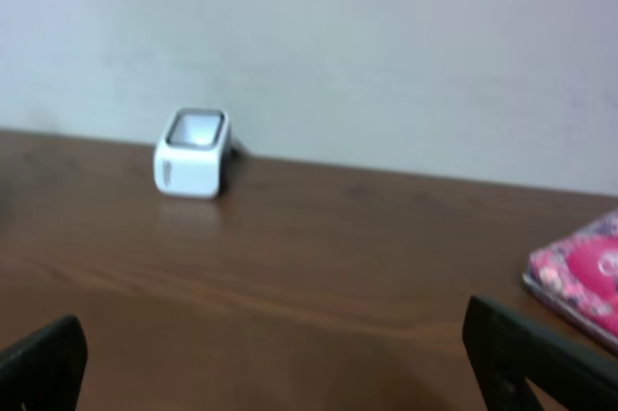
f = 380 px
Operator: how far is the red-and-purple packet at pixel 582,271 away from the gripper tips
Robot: 13.4 in.
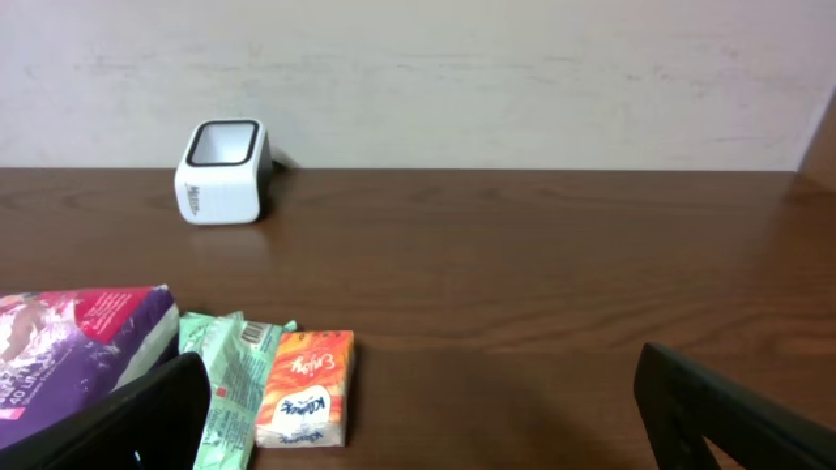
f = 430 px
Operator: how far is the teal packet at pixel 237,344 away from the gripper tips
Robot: 8.8 in.
